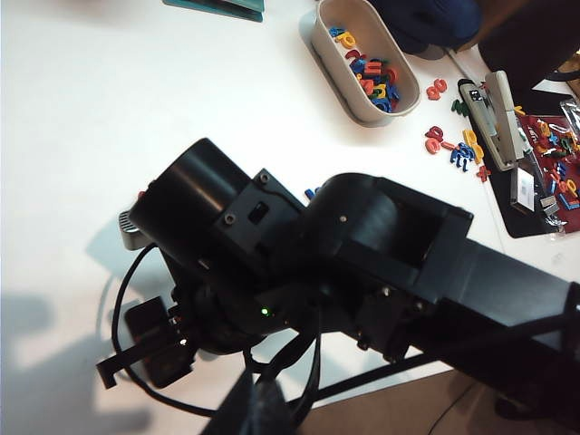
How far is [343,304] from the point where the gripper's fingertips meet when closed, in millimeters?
74

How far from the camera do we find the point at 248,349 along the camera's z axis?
300mm

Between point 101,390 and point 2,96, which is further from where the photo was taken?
point 2,96

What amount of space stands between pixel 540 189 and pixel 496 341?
25.87 inches

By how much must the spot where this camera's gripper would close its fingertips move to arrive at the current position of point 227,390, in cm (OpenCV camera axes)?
(-5.7, 12.3, 29.3)

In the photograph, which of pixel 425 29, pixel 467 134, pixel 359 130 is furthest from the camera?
pixel 467 134

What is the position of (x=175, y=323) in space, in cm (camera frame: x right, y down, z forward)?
(-8.8, 7.6, 29.5)

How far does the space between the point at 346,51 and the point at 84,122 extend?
374 millimetres

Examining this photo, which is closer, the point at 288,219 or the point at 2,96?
the point at 288,219

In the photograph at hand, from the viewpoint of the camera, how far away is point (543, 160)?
73.3cm

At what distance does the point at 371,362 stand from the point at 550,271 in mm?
386

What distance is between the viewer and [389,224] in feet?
0.551

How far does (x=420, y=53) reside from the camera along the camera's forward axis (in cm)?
68.6

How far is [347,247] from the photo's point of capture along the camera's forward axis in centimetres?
15.8

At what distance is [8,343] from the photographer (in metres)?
0.325

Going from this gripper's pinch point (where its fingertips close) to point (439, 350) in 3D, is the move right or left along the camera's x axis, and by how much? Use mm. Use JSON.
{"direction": "right", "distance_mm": 64}

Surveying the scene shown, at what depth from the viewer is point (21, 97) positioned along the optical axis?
0.387 m

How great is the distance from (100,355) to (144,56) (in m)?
0.315

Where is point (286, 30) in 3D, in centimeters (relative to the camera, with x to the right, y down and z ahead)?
(-1.5, -25.9, 56.8)

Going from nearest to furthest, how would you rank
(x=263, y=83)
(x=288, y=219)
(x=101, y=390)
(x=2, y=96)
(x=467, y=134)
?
(x=288, y=219), (x=101, y=390), (x=2, y=96), (x=263, y=83), (x=467, y=134)

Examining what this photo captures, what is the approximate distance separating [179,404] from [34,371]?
0.120m

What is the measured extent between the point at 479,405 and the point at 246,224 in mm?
1523

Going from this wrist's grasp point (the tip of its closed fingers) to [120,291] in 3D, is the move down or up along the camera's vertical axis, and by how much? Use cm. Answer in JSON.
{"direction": "down", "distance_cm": 2.7}

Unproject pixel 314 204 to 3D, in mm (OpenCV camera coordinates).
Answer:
(8, -6, 183)

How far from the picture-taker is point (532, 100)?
791 millimetres

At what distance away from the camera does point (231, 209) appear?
7.81 inches

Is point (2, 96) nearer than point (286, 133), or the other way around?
point (2, 96)
